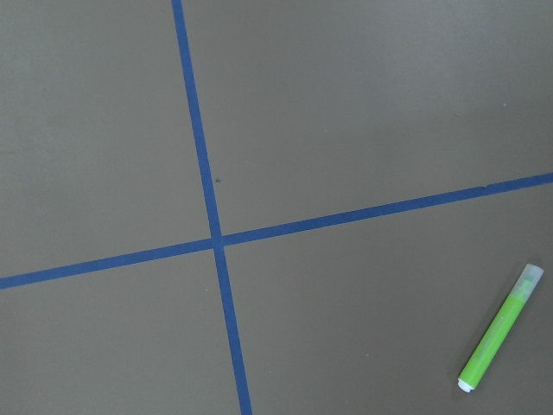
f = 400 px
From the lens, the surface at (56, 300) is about 37.6 centimeters away.
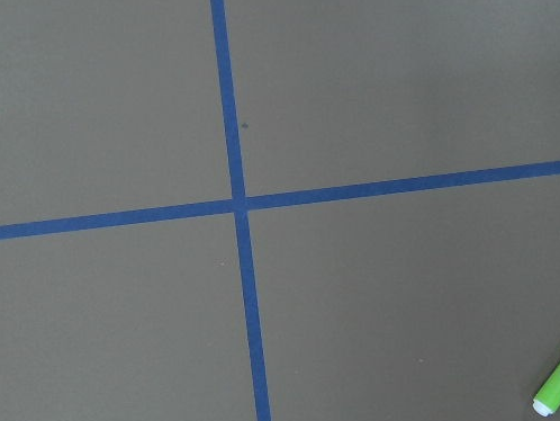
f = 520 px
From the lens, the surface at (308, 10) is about 40.4 centimeters away.
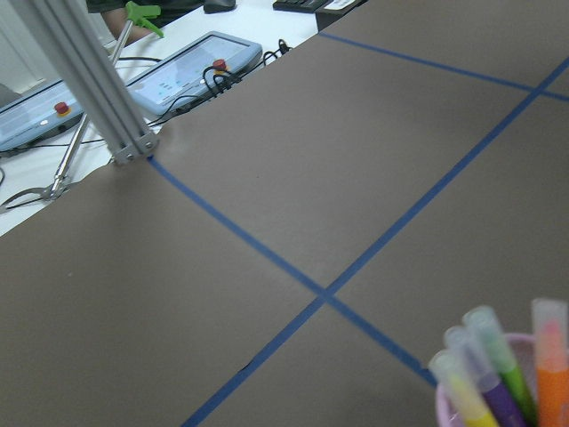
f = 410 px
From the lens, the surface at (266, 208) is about 48.3 centimeters away.
